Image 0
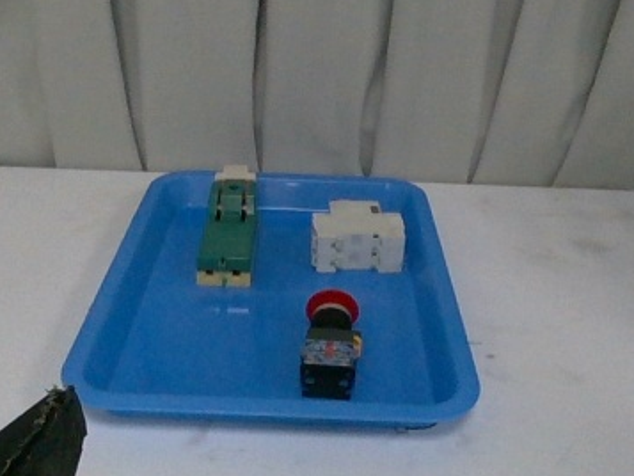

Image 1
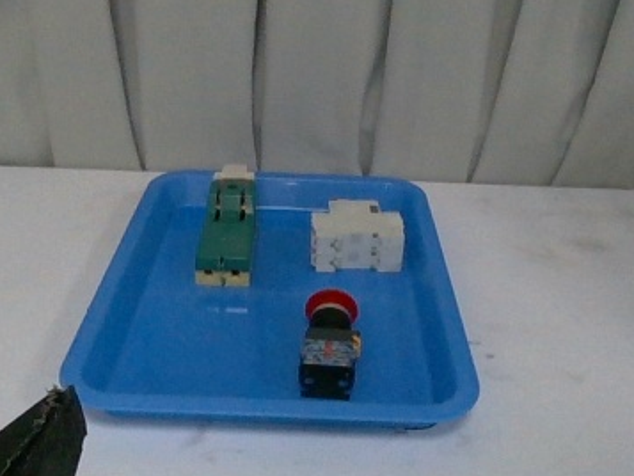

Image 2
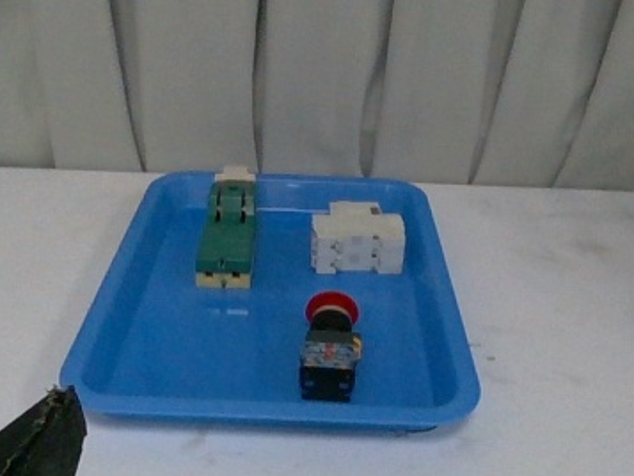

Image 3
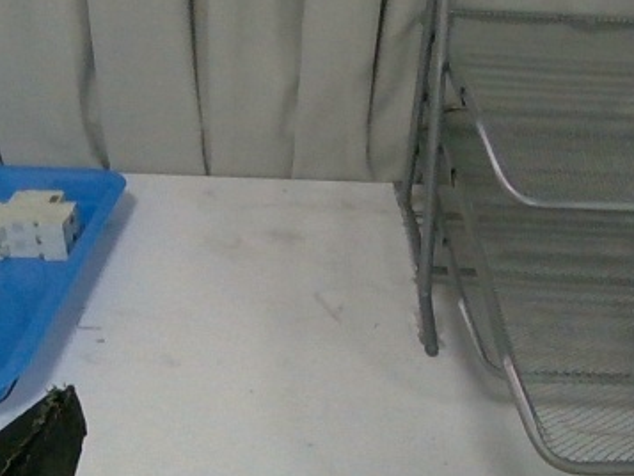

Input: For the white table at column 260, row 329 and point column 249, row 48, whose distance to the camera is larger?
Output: point column 249, row 48
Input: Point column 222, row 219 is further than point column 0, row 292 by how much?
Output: 12.1 cm
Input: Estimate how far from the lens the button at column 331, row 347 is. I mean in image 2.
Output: 46.1 cm
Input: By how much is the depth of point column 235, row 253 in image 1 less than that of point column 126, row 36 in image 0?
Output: 10.2 cm
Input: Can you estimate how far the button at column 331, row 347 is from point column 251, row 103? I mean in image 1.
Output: 32.0 cm
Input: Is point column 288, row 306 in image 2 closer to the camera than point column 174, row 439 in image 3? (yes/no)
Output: no
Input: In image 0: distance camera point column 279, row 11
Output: 64.2 cm
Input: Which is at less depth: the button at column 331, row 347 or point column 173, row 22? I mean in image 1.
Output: the button at column 331, row 347
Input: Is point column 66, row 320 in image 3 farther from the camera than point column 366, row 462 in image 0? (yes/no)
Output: yes
